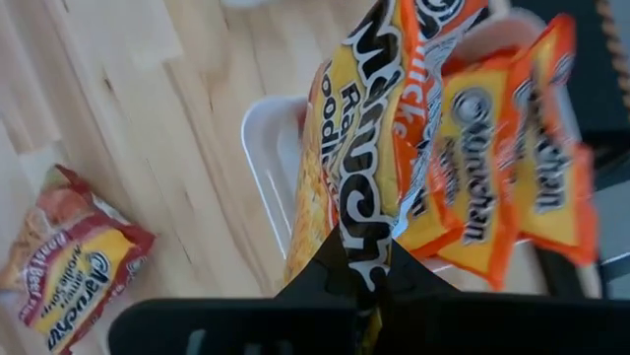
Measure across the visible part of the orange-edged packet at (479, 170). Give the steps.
True size ≈ 12.3 cm
Edge pixels: (473, 272), (486, 59)
Size in pixels = √((486 − 473)² + (272 − 59)²) = 213 px
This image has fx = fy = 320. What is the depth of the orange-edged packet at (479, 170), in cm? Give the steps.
Distance = focal length × true size / size in pixels = 320 × 12.3 / 213 = 18.5 cm
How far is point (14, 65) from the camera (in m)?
0.28
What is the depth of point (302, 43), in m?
0.28
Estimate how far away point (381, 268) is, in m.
0.07
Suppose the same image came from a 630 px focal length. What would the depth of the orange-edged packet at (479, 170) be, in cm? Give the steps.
Distance = focal length × true size / size in pixels = 630 × 12.3 / 213 = 36.4 cm
